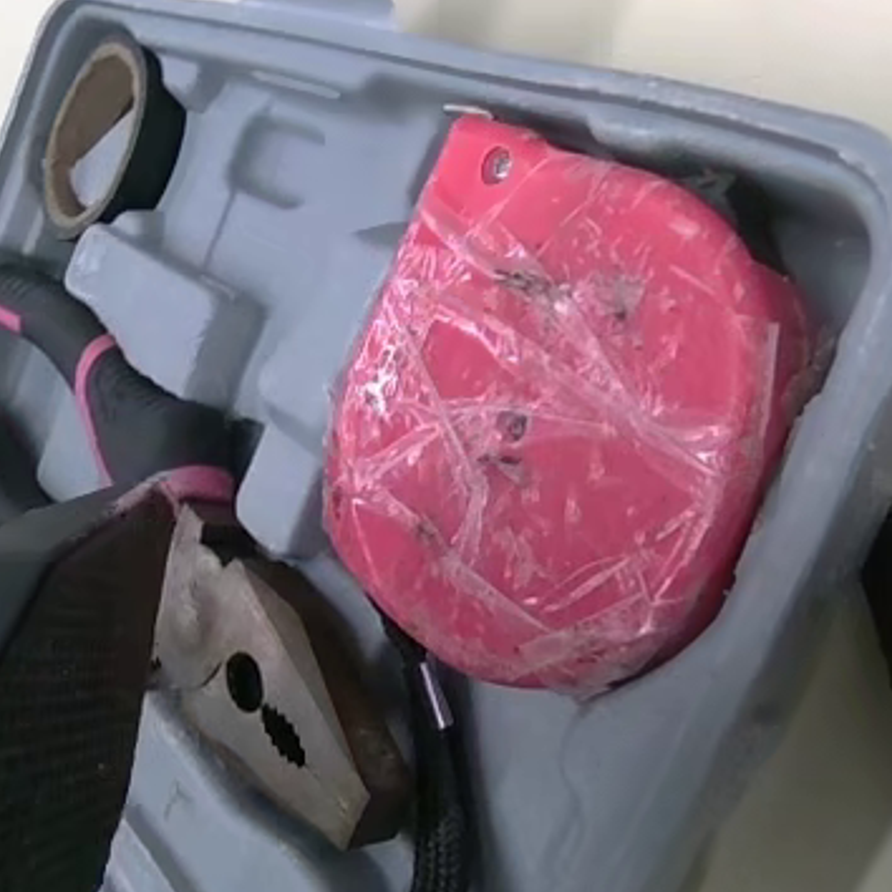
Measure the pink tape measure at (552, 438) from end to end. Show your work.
Real size ~ 5.1 cm
Edge pixels: (458, 669), (659, 177)
Size in the image = sqrt((659 - 458)**2 + (669 - 177)**2) = 531 px
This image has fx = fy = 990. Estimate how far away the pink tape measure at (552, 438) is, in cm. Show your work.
Depth = focal length * real size / size in the image = 990 * 5.1 / 531 = 9.5 cm
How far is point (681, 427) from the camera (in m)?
0.083
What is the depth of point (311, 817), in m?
0.115
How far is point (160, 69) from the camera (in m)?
0.174
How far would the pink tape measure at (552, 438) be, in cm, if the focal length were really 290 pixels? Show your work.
Depth = focal length * real size / size in the image = 290 * 5.1 / 531 = 2.8 cm
